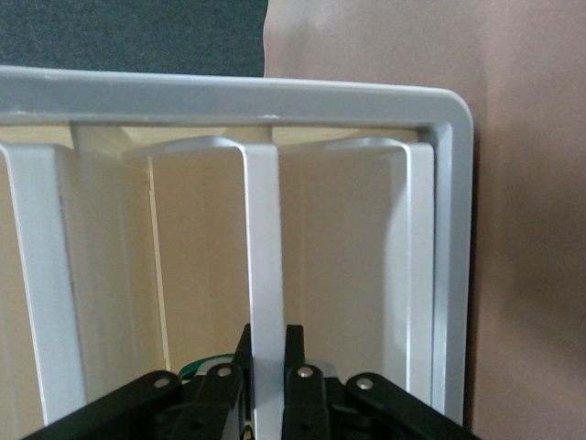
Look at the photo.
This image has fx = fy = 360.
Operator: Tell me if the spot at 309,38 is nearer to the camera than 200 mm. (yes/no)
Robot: No.
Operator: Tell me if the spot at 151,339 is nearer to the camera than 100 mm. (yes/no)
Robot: No.
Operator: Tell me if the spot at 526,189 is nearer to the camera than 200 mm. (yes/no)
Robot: Yes.
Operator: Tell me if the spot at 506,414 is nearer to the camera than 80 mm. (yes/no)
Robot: No.
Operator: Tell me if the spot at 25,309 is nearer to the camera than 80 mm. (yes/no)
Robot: No.
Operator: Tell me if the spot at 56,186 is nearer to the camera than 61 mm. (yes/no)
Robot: No.
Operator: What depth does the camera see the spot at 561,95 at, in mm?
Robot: 114
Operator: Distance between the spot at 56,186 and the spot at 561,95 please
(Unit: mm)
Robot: 161
